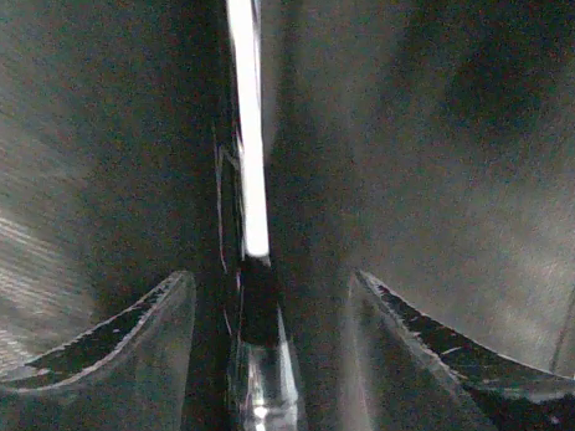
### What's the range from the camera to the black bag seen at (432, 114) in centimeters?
18.8

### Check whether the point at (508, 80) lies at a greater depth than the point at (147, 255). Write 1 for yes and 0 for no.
1

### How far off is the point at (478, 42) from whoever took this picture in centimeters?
18.0

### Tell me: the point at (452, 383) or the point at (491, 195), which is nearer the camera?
point at (452, 383)

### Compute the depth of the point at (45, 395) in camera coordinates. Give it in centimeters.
5.8

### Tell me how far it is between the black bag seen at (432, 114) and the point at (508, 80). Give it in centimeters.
2.9

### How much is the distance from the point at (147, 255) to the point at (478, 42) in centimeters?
13.9

